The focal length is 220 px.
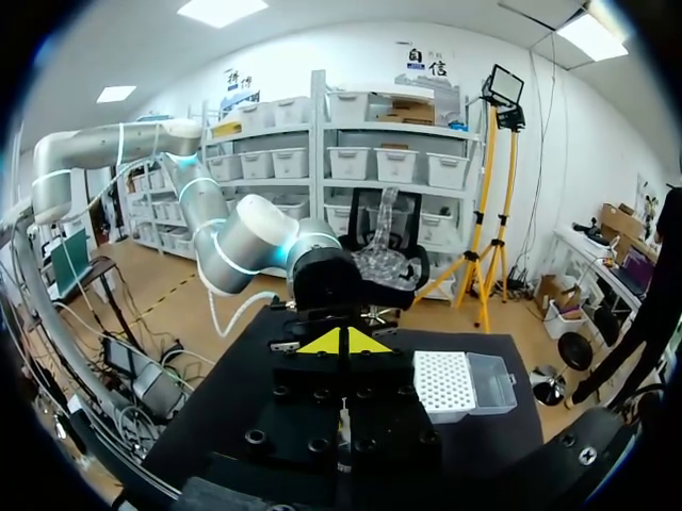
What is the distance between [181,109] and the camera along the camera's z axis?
2.062 metres

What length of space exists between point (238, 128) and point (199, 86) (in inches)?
58.37

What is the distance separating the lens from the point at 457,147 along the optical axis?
1.607m

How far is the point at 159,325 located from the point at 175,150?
170.5 centimetres

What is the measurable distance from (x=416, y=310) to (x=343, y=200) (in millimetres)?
1069

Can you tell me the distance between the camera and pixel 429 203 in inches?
70.86

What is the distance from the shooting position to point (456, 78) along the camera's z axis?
4.528ft

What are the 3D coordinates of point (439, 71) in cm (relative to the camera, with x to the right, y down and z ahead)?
(83.8, -157.4, 139.9)

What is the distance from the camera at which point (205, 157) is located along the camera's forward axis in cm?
170.6

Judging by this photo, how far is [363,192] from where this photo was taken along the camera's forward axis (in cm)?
135.8

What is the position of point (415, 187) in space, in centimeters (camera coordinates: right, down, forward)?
(47.0, -41.2, 142.5)

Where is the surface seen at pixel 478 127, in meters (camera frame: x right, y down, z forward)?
(0.989, -0.902, 1.267)

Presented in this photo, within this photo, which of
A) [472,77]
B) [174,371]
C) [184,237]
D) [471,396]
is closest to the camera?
[471,396]

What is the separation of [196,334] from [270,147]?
183.2 centimetres

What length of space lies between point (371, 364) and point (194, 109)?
11.063 feet

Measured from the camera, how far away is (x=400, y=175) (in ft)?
4.685

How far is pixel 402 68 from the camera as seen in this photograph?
4.839 feet

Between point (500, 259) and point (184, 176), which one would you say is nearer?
point (184, 176)

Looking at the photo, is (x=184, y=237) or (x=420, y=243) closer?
(x=420, y=243)

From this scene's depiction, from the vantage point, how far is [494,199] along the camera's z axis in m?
1.695

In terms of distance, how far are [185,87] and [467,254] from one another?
152.90 inches

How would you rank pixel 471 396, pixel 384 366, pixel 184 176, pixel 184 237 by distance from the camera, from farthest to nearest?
pixel 184 237 → pixel 184 176 → pixel 471 396 → pixel 384 366
